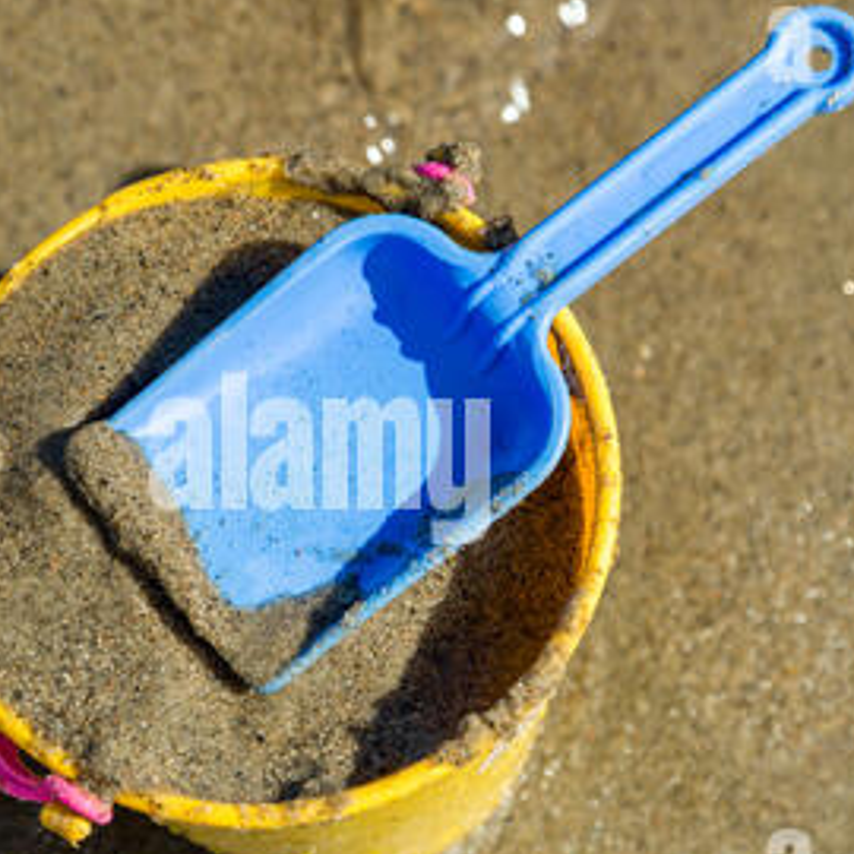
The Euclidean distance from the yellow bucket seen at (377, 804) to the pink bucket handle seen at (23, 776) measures 9.0 cm.
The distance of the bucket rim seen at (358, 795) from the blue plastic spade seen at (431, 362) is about 11.1 cm.
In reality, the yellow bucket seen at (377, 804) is 17.4 cm wide.
